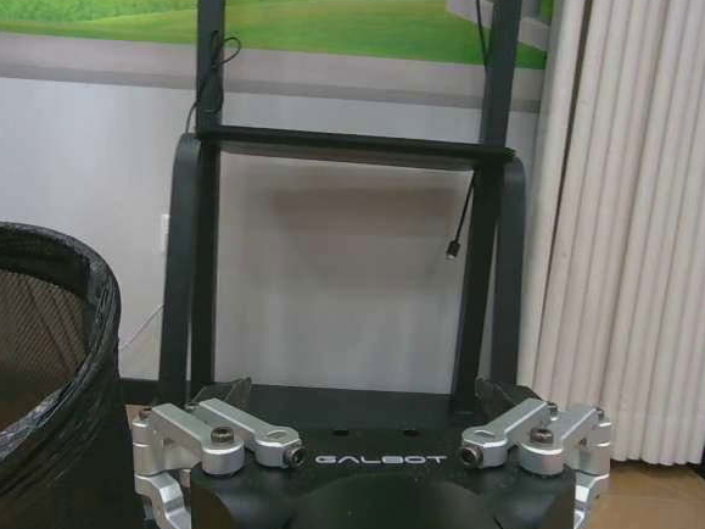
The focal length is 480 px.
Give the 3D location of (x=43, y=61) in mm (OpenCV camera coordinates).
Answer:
(-624, -409, 952)

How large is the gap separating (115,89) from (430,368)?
88.7 cm

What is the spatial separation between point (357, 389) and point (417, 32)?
759mm

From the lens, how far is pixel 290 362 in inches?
41.41

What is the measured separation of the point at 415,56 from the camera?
3.175 ft

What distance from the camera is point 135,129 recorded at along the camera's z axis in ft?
3.20

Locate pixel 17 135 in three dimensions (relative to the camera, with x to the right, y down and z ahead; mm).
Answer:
(-694, -266, 973)

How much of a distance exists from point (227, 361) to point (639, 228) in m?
0.87

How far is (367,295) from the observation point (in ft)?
3.40

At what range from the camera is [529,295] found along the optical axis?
90.2cm

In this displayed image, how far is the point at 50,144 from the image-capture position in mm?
977

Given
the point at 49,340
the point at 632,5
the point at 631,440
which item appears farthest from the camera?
the point at 631,440

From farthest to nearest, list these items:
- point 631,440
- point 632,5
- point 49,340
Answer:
1. point 631,440
2. point 632,5
3. point 49,340

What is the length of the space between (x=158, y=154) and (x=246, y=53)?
27.3cm

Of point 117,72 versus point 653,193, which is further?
point 117,72

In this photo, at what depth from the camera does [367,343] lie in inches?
41.41

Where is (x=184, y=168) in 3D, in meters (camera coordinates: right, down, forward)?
(-0.259, -0.147, 0.732)

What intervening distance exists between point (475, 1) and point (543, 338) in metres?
0.67

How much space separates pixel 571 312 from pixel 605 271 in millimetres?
98

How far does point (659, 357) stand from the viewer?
90.6 cm

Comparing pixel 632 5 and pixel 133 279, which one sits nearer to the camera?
pixel 632 5

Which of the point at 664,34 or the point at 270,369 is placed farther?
the point at 270,369

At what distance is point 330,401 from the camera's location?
3.155 ft
